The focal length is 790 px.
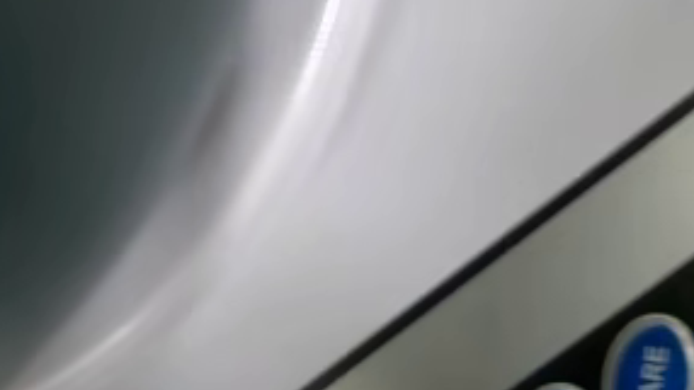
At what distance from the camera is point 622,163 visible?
0.09 metres

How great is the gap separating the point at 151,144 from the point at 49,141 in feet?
0.04

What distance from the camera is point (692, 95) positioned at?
0.09m

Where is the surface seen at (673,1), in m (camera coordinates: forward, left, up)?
(0.086, -0.037, 0.022)

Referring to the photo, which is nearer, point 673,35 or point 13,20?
point 673,35

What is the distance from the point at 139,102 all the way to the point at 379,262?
35 millimetres

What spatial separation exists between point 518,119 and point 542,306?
0.02 m

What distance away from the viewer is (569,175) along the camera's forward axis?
0.294 ft

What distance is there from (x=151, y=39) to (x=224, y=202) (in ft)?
0.07

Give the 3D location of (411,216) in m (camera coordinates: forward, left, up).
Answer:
(0.096, -0.008, -0.003)

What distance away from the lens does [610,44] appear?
88 millimetres

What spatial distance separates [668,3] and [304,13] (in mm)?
43

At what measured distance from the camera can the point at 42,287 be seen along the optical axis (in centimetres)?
10.8

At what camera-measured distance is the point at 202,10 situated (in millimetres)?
101

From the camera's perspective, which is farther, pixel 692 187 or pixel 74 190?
pixel 74 190

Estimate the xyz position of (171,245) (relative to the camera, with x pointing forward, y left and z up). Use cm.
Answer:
(10.3, 2.1, -0.6)

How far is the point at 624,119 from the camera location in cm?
8.7

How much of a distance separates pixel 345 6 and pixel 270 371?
0.05 m

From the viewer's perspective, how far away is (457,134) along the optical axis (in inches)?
3.69

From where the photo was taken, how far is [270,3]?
0.10 meters
